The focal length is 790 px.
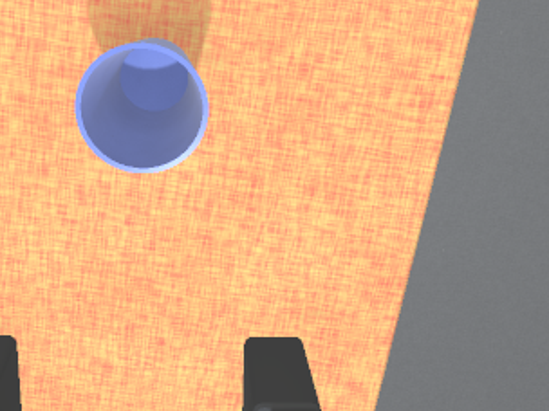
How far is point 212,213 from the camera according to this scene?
1.747 feet

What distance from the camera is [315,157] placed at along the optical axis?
524mm

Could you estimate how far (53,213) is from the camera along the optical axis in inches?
20.65

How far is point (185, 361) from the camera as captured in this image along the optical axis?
22.45 inches

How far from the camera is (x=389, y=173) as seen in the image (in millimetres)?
532

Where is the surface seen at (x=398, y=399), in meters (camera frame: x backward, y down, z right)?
(-1.445, 0.343, 0.216)

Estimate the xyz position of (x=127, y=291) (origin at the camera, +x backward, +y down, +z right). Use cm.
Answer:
(-54.8, 6.0, -10.3)

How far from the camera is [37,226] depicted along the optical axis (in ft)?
1.73

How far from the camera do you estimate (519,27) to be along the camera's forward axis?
1.23 metres

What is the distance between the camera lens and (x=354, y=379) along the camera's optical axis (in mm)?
584

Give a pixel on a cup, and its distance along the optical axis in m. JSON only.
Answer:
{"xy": [141, 107], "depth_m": 0.500}
